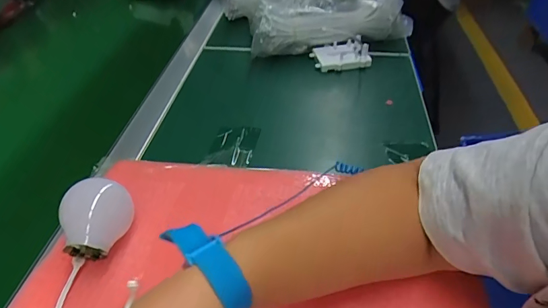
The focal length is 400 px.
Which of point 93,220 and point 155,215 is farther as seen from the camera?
point 155,215

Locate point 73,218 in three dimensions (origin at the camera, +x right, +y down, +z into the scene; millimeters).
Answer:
(-170, 54, 340)

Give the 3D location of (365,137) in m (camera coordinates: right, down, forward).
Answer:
(0.111, -0.020, 0.487)

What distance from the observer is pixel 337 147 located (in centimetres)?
51.2

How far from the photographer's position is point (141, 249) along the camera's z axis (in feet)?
1.213

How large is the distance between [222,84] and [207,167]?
1.219ft

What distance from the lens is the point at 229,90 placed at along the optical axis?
31.04 inches

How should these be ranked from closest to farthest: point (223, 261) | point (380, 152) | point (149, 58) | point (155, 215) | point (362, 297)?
1. point (223, 261)
2. point (362, 297)
3. point (155, 215)
4. point (380, 152)
5. point (149, 58)

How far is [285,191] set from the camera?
1.358 ft

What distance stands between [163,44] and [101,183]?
0.759 m

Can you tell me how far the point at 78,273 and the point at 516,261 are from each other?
0.335m

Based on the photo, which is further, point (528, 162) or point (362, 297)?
point (362, 297)

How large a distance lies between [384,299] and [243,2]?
0.626 metres

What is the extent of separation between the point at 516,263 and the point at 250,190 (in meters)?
0.240

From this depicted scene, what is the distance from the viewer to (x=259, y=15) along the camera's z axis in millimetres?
656

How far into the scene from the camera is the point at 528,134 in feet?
0.855

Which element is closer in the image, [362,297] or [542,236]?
[542,236]

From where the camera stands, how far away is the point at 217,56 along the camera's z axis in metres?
0.725

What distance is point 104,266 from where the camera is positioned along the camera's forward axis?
13.87 inches

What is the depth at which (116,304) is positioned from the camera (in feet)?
1.096

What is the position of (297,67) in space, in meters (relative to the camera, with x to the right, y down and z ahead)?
(0.038, -0.141, 0.656)

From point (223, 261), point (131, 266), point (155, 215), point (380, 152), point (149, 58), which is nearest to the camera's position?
point (223, 261)

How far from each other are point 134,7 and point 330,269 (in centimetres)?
88.8
